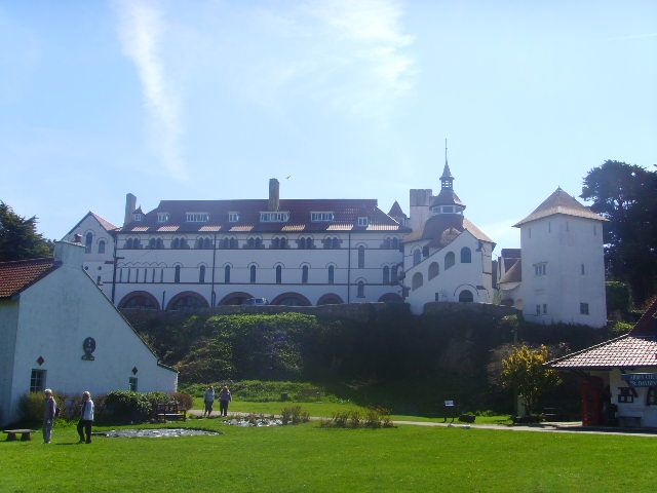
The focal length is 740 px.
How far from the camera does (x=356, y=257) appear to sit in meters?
71.9

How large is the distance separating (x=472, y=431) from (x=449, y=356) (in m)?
27.2

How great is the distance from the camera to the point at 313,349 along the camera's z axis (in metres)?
56.9

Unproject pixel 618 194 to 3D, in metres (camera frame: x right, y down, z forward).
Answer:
(26.51, -4.74, 67.38)

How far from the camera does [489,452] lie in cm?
2017

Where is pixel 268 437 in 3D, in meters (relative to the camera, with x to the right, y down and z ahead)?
(-1.99, 6.32, 24.47)

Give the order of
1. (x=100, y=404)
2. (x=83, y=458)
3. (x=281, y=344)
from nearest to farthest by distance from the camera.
(x=83, y=458)
(x=100, y=404)
(x=281, y=344)

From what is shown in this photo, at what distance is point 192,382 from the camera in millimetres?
51656

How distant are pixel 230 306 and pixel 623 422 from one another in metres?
38.5

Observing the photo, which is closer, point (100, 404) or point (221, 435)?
point (221, 435)

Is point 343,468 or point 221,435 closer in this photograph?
point 343,468

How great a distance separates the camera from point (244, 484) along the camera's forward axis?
15.1 metres

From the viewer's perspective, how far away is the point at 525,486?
48.3ft

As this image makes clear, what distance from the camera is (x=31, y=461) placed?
59.2 ft

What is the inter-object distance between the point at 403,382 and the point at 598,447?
1238 inches

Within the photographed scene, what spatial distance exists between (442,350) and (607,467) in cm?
3815

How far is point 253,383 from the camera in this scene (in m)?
50.3

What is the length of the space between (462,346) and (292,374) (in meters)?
12.5

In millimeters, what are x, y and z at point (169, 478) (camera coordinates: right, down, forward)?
(-3402, 4966, 15812)

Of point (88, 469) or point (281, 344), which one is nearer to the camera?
point (88, 469)

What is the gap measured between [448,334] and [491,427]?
26836 mm

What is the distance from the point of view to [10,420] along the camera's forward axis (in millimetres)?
28953

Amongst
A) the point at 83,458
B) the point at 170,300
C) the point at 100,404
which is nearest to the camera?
the point at 83,458
